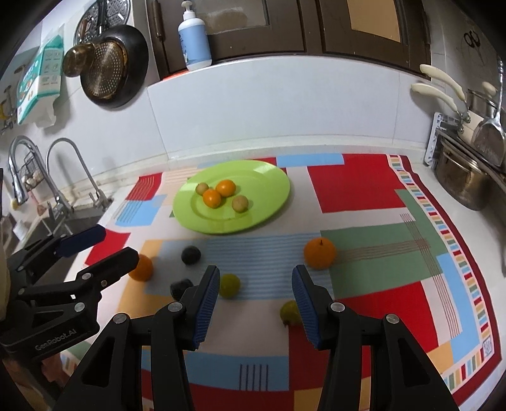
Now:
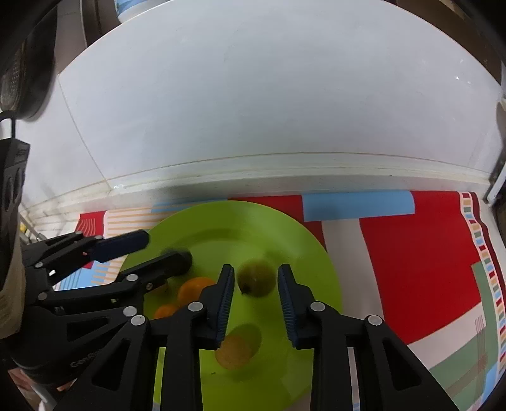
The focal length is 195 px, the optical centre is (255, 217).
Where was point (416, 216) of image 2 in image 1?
[345, 165]
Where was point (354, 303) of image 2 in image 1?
[301, 194]
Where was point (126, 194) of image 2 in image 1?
[180, 160]
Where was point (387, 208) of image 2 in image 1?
[325, 161]
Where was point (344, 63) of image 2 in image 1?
[289, 92]
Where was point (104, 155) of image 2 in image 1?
[171, 137]
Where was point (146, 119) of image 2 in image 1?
[201, 119]
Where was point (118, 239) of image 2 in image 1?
moved
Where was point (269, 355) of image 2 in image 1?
[257, 207]
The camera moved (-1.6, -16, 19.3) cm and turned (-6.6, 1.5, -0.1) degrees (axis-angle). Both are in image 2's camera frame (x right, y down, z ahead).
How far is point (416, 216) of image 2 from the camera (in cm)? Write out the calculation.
Same point in image 1: (345, 165)
Lens distortion: too large to triangulate
Depth ≈ 18.8 cm
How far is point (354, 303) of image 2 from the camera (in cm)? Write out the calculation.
Same point in image 1: (301, 194)
Lens distortion: too large to triangulate
Depth ≈ 14.8 cm
